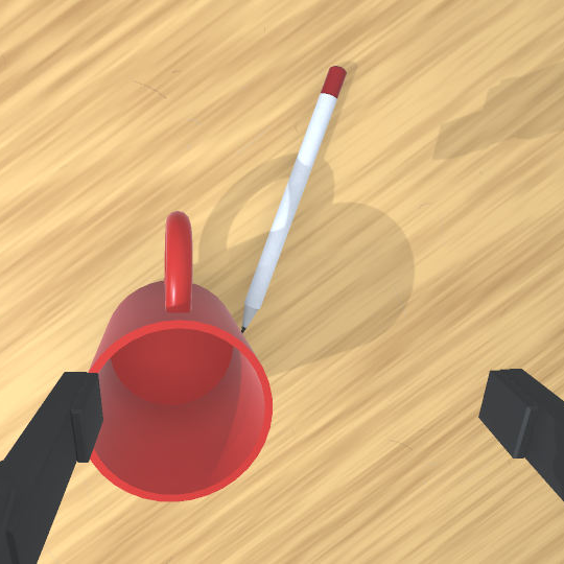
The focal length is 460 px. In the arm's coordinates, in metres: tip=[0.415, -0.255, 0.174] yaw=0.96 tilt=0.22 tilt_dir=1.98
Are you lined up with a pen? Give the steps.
Pen: at (294, 191)
Going straight down, the gripper lands at: (217, 283)
Gap right in the picture ≈ 0.037 m
Gap up in the picture ≈ 0.048 m
Picture right, in the arm's axes = (cos(yaw), sin(yaw)) = (cos(0.96), sin(0.96)) = (0.574, 0.819)
Picture up, in the arm's axes = (-sin(yaw), cos(yaw)) = (-0.819, 0.574)
Move = gap right * picture right + gap up * picture up = 0.037 * (0.574, 0.819) + 0.048 * (-0.819, 0.574) = (-0.018, 0.058) m
Target = tip + move = (0.415, -0.255) + (-0.018, 0.058) = (0.397, -0.197) m
Length of the move = sqrt((-0.018)^2 + 0.058^2) = 0.061 m
Lined up (within 0.02 m)? 0.061 >= 0.02, so no
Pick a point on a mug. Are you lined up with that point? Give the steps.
Mug: at (178, 386)
Going straight down, the gripper lands at: (217, 283)
Gap right in the picture ≈ -0.023 m
Gap up in the picture ≈ -0.055 m
Picture right, in the arm's axes = (cos(yaw), sin(yaw)) = (cos(0.96), sin(0.96)) = (0.574, 0.819)
Picture up, in the arm's axes = (-sin(yaw), cos(yaw)) = (-0.819, 0.574)
Move = gap right * picture right + gap up * picture up = -0.023 * (0.574, 0.819) + (-0.055) * (-0.819, 0.574) = (0.032, -0.050) m
Target = tip + move = (0.415, -0.255) + (0.032, -0.050) = (0.447, -0.305) m
Length of the move = sqrt(0.032^2 + (-0.050)^2) = 0.059 m
Lined up (within 0.02 m)? 0.059 >= 0.02, so no
